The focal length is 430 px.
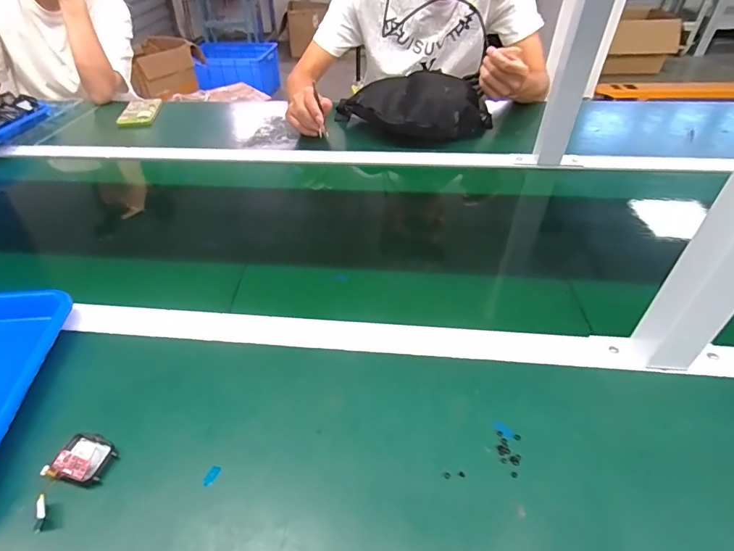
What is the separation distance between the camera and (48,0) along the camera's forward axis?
962 millimetres

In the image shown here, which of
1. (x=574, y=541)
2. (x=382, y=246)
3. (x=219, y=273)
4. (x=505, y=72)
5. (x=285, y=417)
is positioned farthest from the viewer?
(x=382, y=246)

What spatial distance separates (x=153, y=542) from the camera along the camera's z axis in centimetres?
31.1

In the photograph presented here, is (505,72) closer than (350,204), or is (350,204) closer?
(505,72)

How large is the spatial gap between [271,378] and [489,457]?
21.1cm

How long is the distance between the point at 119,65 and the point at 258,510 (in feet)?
3.706

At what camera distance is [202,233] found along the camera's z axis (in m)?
1.410

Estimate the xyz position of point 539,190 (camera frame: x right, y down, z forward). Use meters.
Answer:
(0.302, -0.151, 0.796)

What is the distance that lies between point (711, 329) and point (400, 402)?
0.283 metres

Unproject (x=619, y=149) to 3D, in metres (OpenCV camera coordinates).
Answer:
(0.512, -0.258, 0.934)

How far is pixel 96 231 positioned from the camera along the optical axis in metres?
1.268

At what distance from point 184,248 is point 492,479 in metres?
1.287

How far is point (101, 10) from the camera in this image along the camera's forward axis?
1007 mm

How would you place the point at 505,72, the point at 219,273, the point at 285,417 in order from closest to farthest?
the point at 285,417 → the point at 219,273 → the point at 505,72

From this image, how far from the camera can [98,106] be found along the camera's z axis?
99.8 cm

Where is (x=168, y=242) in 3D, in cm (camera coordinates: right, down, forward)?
(-65.6, -10.8, 137.4)

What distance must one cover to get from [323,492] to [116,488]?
171 millimetres

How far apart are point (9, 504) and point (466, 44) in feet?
3.700

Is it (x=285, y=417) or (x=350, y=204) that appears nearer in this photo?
(x=285, y=417)

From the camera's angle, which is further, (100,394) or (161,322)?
(161,322)

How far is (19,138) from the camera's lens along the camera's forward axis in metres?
0.823

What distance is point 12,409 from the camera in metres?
0.363

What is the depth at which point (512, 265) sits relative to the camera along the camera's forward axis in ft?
2.987
